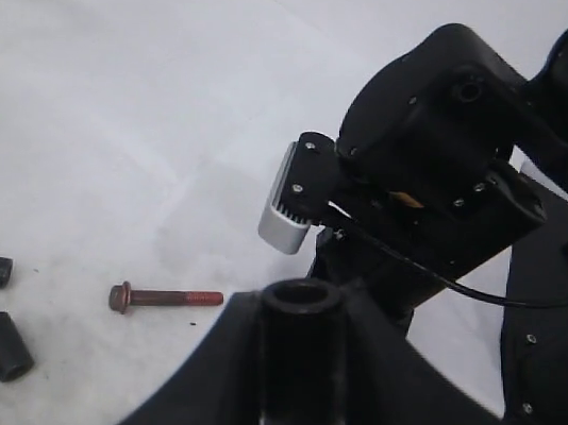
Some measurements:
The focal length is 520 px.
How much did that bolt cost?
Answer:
Can't tell from a photo.
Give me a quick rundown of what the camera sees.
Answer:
A reddish-brown bolt lies on a white surface, with a couple of small black parts at the left edge. A black mechanical hand or gripper with a pale grey tip and a cable comes in from the right. A blurry dark cylindrical shape sits close to the camera at the bottom.
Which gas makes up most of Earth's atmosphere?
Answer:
Nitrogen.
Measured from the camera, is the point located at (x=300, y=372) farther than the surface at (x=448, y=318)? Answer yes or no.
Answer:
No.
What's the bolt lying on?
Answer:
It's lying on a white surface.
